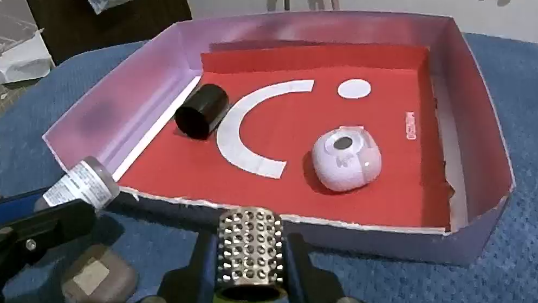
If x runs from the photo's left edge rightward, is the pale round gadget seen at [345, 156]'s x minus the black cylinder seen at [198, 117]'s x negative?
Answer: no
Which side of the pale round gadget seen at [345, 156], left or right from the camera's view, can a gripper come in from sideways with no risk of bumping the black cylinder seen at [198, 117]?
Answer: right
If the camera rolled a full turn around its lens axis, which side of the image would the shallow red-lined box seen at [438, 195] be on, right or left?
Answer: right
